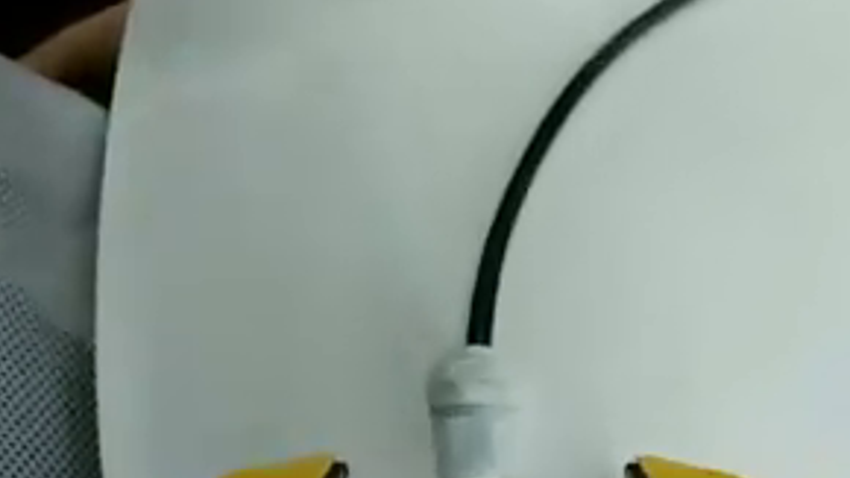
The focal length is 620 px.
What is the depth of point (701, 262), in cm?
16.0
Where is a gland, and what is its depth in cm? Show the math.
Position in the image: (464, 420)
Opposite edges: (430, 422), (512, 410)
Apparent size = √((512 − 430)² + (422 − 410)²) = 83 px
Actual size ≈ 2.1 cm
Depth = focal length × actual size ÷ apparent size = 620 × 2.1 ÷ 83 = 15.7 cm
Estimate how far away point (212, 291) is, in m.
0.189
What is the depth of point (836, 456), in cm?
12.1
